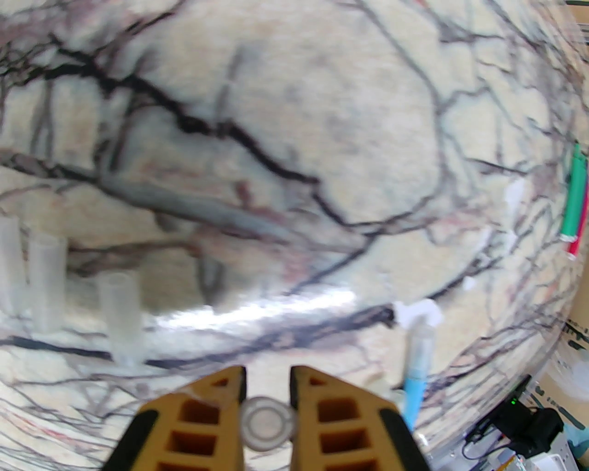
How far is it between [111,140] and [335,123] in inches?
3.17

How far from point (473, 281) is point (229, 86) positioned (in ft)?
0.603

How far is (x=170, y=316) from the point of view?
11.1 cm

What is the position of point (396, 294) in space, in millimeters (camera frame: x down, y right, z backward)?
(34, 65, -142)

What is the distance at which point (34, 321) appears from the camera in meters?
0.094

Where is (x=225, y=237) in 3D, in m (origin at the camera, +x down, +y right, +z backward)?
(0.004, -0.015, -0.109)

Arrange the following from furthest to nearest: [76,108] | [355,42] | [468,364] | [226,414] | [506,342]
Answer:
1. [506,342]
2. [468,364]
3. [355,42]
4. [76,108]
5. [226,414]

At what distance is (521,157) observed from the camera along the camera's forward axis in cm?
15.4

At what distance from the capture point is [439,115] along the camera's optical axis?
0.403 ft

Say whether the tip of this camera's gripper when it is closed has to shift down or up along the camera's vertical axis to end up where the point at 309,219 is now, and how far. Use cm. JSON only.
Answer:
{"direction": "up", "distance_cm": 4.8}

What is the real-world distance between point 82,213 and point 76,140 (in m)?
0.025

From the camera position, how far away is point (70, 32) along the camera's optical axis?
7.2 centimetres

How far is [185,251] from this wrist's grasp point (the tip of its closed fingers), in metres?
0.046

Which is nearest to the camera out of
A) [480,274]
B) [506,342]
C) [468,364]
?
[480,274]

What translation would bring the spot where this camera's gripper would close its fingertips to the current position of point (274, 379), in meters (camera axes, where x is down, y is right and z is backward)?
(0.028, 0.009, -0.043)

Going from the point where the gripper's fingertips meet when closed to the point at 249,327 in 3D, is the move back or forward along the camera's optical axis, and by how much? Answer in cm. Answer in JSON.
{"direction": "forward", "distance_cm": 3.1}

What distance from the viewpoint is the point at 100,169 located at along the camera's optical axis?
0.090 meters

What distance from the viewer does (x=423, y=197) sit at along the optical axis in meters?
0.131

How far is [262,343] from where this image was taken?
127 millimetres

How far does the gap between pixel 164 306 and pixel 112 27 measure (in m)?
0.105

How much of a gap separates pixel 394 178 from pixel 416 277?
0.056m

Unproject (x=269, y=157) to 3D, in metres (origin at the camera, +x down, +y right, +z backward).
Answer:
(-0.024, 0.001, -0.106)

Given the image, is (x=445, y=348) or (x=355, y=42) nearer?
(x=355, y=42)

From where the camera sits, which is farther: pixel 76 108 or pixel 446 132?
pixel 446 132

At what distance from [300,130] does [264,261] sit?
5.0cm

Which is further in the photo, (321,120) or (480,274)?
(480,274)

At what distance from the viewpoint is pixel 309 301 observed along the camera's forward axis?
127mm
